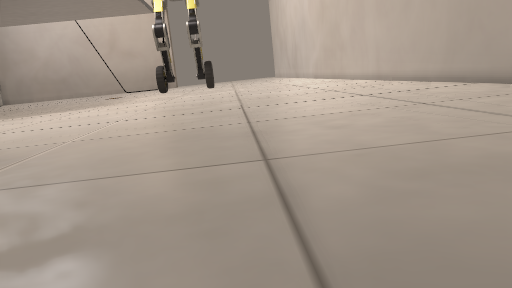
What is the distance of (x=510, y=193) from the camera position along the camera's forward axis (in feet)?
0.713

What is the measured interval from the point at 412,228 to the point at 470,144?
19.6 centimetres

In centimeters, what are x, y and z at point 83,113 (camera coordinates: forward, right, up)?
(141.5, -62.1, 11.0)

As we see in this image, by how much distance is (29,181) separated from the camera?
374 mm

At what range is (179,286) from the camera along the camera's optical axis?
15.5 centimetres

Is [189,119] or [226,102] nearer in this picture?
[189,119]

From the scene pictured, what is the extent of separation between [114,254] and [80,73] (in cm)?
528.5

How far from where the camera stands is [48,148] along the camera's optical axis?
1.933 feet

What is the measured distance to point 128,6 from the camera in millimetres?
3618

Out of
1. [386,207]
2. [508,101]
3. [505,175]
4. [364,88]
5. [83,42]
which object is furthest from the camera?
[83,42]

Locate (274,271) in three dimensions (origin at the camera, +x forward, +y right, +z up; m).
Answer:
(0.159, 0.007, -0.052)

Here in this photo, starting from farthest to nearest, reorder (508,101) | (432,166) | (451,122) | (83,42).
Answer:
(83,42)
(508,101)
(451,122)
(432,166)

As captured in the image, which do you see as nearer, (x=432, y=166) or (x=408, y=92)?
(x=432, y=166)

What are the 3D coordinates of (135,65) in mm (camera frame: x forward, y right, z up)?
(4963, -1521, 991)

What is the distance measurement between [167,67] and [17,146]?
2.371m

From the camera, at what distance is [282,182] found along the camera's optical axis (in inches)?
11.19

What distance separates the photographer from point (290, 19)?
3616 mm

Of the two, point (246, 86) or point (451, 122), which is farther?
point (246, 86)

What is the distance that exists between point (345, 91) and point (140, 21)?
4302 mm

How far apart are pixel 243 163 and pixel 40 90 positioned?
5.355 m

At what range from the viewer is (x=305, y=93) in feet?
4.153

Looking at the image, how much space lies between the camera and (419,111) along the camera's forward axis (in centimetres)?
58.0

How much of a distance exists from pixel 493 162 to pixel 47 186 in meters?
0.360
